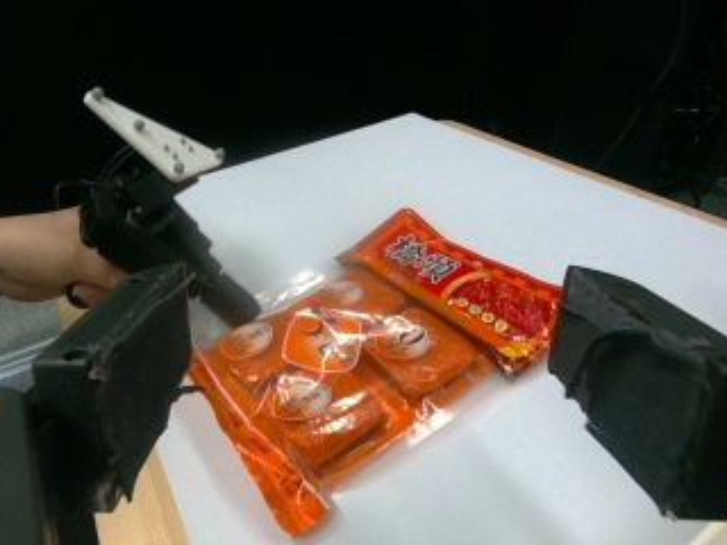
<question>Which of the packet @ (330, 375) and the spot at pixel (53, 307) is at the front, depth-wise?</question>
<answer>The packet @ (330, 375)</answer>
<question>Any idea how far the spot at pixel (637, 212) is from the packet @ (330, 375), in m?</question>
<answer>0.360 m</answer>
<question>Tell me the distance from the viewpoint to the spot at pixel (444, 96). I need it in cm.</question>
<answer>165.3 cm</answer>
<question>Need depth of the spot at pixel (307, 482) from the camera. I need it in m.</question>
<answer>0.257 m</answer>
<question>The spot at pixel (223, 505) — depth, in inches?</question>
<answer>10.4 in</answer>
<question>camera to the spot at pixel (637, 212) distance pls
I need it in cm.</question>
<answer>49.5 cm</answer>
